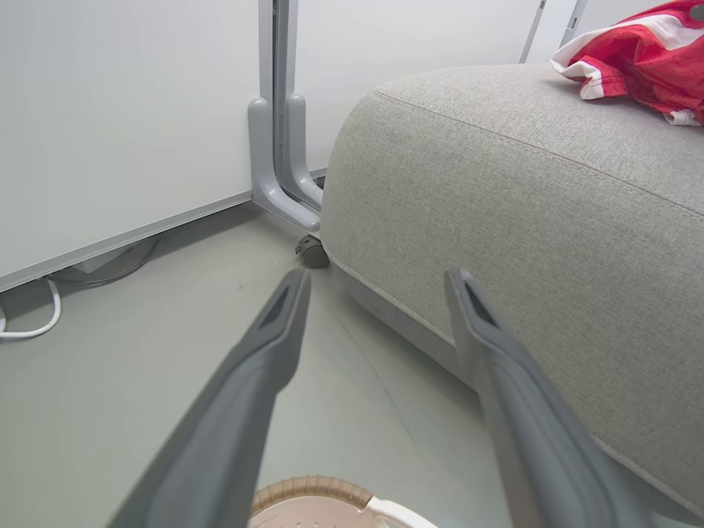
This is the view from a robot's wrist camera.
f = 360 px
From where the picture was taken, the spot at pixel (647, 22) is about 11.1 inches away.
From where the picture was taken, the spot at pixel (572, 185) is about 10.1 inches away.
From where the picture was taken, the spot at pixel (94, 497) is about 14.1 inches away.
